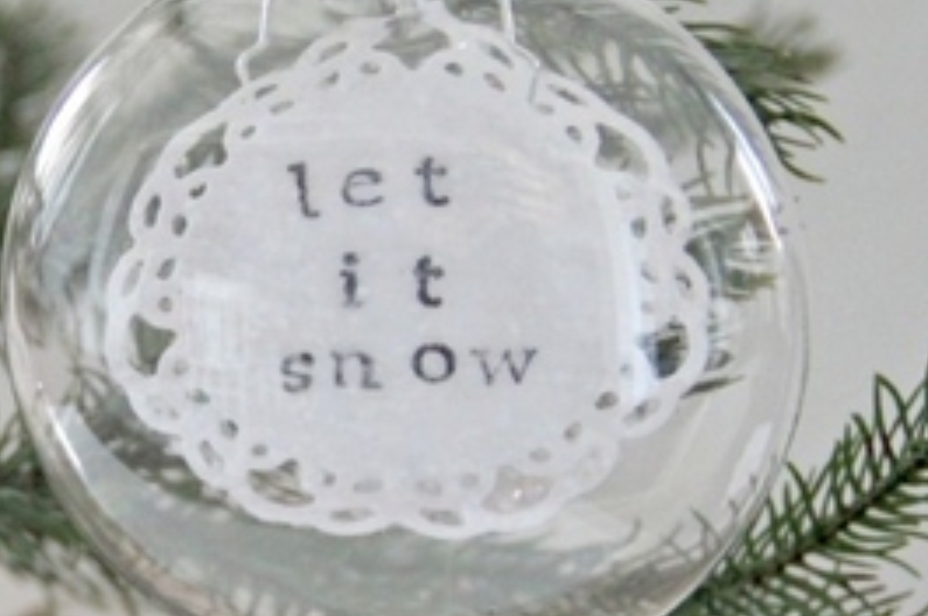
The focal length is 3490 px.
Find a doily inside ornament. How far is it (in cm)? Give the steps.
Location: (407, 288)
Endpoints: (106, 316), (695, 267)
Span in the image = √((695 − 106)² + (316 − 267)²) = 591 px
Actual span ≈ 5.7 cm
Depth = focal length × actual span ÷ span in the image = 3490 × 5.7 ÷ 591 = 33.7 cm
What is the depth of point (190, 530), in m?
0.35
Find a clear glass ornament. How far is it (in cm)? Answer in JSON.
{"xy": [404, 278], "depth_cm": 33.2}
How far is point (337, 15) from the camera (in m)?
0.34
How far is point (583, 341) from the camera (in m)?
0.33
